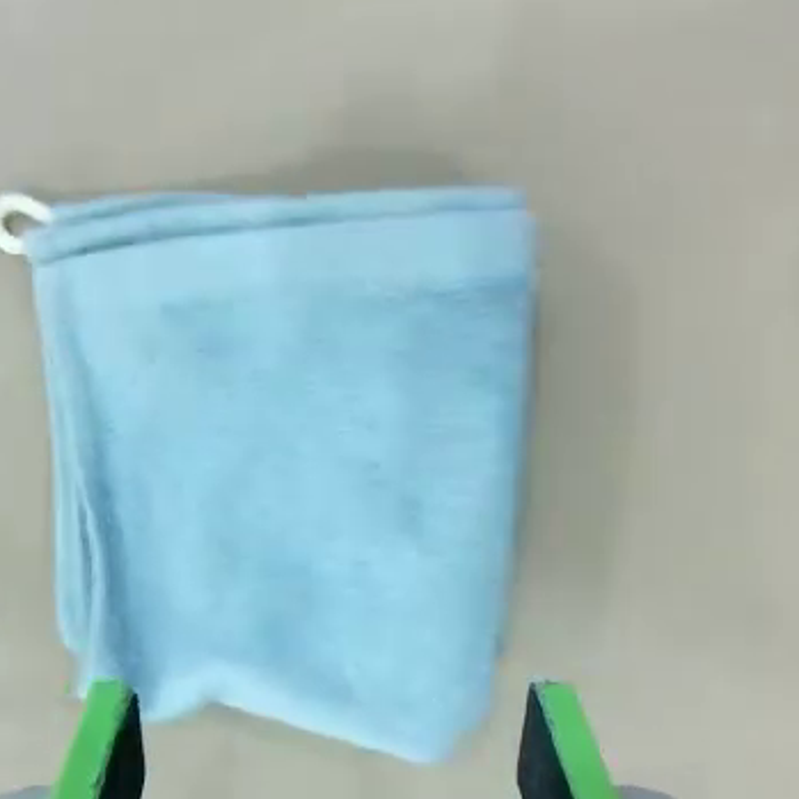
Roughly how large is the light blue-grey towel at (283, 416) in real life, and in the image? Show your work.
True span ≈ 17.3 cm
Edge pixels: (278, 197), (290, 721)
Span in pixels = √((290 − 278)² + (721 − 197)²) = 524 px
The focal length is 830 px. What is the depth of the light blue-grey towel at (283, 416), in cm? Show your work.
Distance = focal length × true span / span in pixels = 830 × 17.3 / 524 = 27.4 cm
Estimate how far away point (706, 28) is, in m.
0.22
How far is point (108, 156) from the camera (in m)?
0.27
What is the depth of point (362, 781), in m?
0.32
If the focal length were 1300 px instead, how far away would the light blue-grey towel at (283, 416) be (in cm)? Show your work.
Distance = focal length × true span / span in pixels = 1300 × 17.3 / 524 = 42.9 cm
